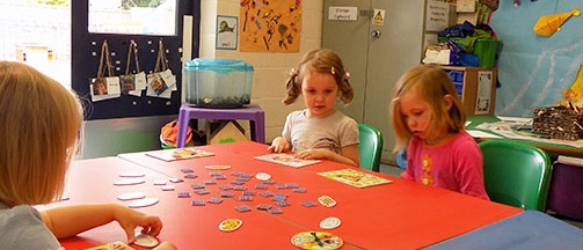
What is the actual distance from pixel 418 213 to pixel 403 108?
2.29ft

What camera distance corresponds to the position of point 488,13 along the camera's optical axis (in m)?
4.87

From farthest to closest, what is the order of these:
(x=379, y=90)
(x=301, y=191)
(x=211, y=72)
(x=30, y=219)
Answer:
1. (x=379, y=90)
2. (x=211, y=72)
3. (x=301, y=191)
4. (x=30, y=219)

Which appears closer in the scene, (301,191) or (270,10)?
(301,191)

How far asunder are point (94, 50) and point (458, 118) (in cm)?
278

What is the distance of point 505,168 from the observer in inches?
83.1

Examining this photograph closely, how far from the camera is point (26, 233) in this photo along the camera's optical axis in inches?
36.6

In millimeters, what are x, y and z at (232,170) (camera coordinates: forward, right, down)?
(1953, -189, 147)

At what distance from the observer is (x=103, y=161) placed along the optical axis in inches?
79.1

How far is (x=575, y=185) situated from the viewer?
8.28 feet

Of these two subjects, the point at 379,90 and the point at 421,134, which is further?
the point at 379,90

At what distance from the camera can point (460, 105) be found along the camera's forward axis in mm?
2164

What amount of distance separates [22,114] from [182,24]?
3.73 metres

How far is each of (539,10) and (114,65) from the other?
314cm

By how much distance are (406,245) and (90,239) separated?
67cm

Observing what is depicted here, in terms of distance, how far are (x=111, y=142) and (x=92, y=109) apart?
11.7 inches

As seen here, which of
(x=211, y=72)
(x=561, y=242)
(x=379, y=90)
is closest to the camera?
(x=561, y=242)

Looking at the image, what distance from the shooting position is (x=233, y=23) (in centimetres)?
463

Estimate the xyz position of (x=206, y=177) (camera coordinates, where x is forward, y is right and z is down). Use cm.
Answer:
(184, -26, 16)

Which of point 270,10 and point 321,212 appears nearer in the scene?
point 321,212

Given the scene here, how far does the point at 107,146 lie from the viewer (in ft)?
14.3

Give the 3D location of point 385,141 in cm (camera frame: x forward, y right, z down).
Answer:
(512, 79, 14)

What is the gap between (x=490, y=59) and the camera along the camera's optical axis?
4.75 metres
